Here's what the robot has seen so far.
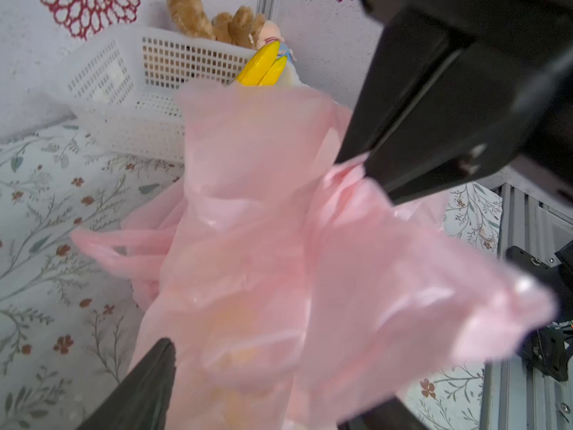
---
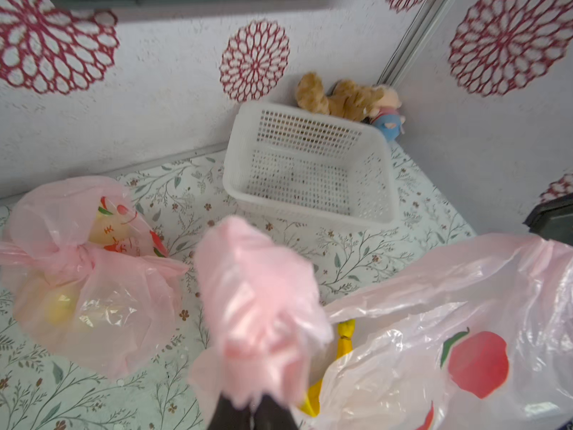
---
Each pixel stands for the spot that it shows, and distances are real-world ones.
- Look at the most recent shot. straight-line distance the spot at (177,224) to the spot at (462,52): 77.3 centimeters
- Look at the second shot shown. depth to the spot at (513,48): 56.8 centimeters
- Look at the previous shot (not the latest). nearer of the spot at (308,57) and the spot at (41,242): The spot at (41,242)
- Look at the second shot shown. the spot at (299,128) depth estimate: 58.4 centimeters
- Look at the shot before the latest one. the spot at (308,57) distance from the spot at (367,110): 73.7 centimeters
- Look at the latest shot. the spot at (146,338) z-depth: 31.6 centimeters
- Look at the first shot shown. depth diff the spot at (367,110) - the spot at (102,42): -26.5 centimeters
